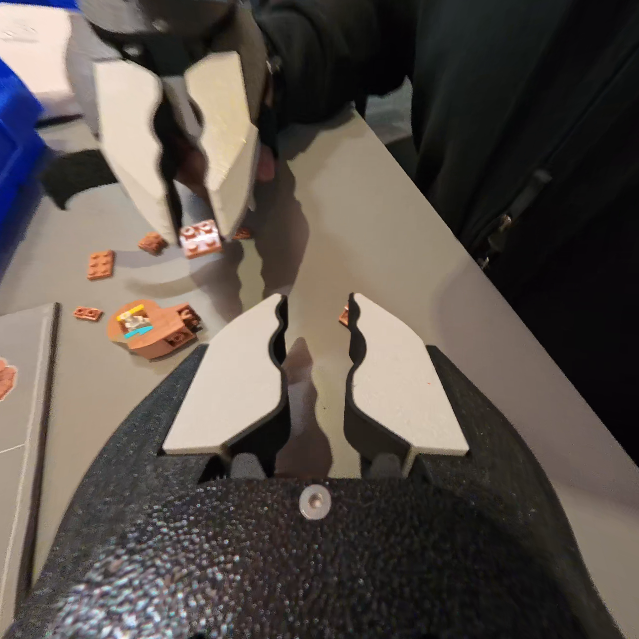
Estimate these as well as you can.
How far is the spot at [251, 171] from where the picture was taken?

13.0 cm

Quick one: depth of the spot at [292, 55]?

23.3 cm

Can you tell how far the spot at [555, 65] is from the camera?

13.5 cm

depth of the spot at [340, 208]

23.4 cm

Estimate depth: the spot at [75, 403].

15.9 cm

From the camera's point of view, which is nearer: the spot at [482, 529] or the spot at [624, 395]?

the spot at [482, 529]

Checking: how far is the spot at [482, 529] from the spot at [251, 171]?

14.9 cm

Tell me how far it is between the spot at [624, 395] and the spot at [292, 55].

34.8 cm

